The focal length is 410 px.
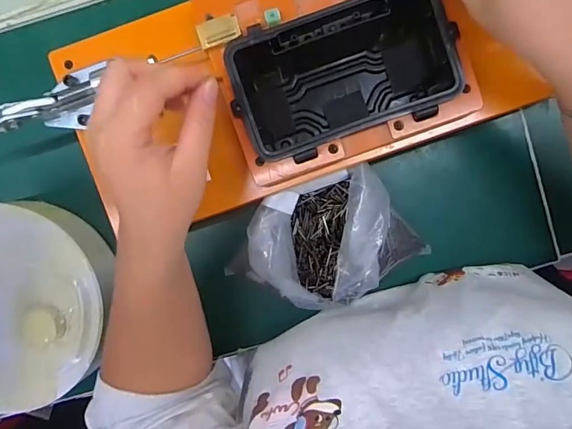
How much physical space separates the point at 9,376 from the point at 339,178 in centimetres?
37.9

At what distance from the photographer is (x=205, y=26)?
32.9cm

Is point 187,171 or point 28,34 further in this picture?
point 28,34

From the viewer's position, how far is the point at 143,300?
31.5cm

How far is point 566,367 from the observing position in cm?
25.9

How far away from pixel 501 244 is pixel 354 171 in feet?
0.63

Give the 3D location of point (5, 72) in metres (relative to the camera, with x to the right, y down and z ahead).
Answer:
(-0.298, -0.152, 0.464)

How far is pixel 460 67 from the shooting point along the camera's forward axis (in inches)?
12.41

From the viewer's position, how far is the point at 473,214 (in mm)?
437

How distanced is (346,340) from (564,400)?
153mm

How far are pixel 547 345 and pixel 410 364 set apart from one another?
94 mm

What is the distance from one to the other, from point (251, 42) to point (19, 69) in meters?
0.29

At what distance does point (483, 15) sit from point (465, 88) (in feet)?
0.19

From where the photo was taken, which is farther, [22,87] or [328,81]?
[22,87]

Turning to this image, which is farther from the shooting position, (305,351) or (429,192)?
(429,192)

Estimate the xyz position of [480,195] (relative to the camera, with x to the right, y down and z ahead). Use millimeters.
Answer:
(211, -20, 434)

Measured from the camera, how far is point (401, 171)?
0.44 meters

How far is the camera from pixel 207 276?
18.86 inches

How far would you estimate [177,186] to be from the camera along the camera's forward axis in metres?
0.27

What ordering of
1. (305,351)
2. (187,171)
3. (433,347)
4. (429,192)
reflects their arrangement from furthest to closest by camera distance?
(429,192)
(305,351)
(433,347)
(187,171)

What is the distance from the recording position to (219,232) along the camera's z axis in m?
0.47

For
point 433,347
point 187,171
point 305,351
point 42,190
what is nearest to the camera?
point 187,171

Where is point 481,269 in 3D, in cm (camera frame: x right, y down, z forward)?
(18.5, 5.2, 38.0)
